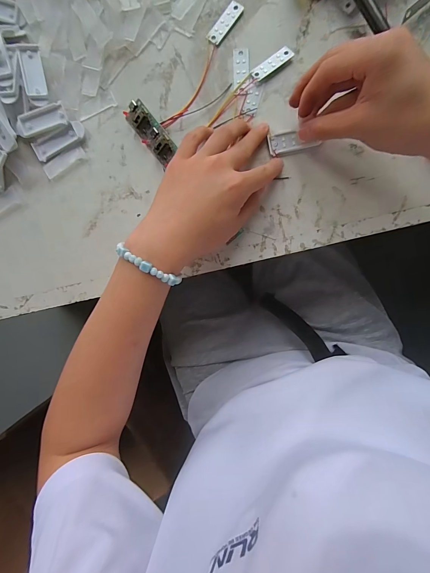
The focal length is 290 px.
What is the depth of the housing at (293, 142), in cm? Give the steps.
Opposite edges: (268, 150), (321, 142)
Physical span ≈ 5.5 cm
Span in pixels = √((321 - 268)² + (150 - 142)²) = 54 px
Distance = focal length · physical span / span in pixels = 290 · 5.5 / 54 = 29.5 cm
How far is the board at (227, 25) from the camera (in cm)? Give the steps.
Opposite edges: (239, 3), (210, 43)
Physical span ≈ 5.0 cm
Span in pixels = √((239 - 210)² + (43 - 3)²) = 49 px
Distance = focal length · physical span / span in pixels = 290 · 5.0 / 49 = 29.6 cm
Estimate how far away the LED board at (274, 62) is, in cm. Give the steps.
Opposite edges: (252, 79), (291, 50)
Physical span ≈ 5.0 cm
Span in pixels = √((291 - 252)² + (79 - 50)²) = 49 px
Distance = focal length · physical span / span in pixels = 290 · 5.0 / 49 = 29.6 cm
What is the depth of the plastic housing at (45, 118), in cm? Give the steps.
Opposite edges: (16, 130), (65, 112)
Physical span ≈ 5.4 cm
Span in pixels = √((65 - 16)² + (130 - 112)²) = 52 px
Distance = focal length · physical span / span in pixels = 290 · 5.4 / 52 = 30.1 cm
